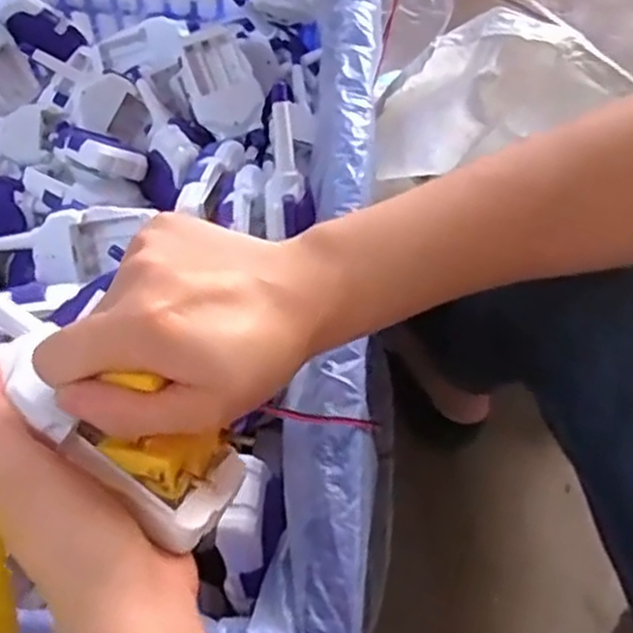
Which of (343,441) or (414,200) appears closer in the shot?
(414,200)

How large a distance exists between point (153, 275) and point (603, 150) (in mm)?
189

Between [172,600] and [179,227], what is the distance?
0.431 ft

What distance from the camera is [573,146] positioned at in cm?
30.6

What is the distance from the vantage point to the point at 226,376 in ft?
0.88

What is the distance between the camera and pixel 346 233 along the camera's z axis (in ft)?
1.02

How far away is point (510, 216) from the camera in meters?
0.31

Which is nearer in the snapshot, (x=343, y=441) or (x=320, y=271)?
(x=320, y=271)

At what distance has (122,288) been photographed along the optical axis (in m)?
0.27

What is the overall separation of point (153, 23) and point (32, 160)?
0.643ft

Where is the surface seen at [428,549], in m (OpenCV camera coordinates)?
(0.106, 0.217, 0.794)

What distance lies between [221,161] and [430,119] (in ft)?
0.54

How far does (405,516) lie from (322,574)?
440mm

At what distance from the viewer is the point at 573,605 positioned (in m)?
0.78

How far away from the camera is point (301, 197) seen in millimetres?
490

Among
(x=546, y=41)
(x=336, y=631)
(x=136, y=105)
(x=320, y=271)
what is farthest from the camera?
(x=136, y=105)

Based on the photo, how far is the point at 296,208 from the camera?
48.3 cm

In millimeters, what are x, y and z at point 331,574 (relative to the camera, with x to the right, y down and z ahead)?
(5, 115, 378)

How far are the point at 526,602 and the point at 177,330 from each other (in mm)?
626

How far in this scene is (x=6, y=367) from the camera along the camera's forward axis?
0.29 m

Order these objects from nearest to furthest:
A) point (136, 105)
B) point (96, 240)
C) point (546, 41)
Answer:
point (546, 41), point (96, 240), point (136, 105)

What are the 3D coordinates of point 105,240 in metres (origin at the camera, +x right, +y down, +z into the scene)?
(-0.160, -0.059, 0.549)

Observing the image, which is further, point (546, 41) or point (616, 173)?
point (546, 41)
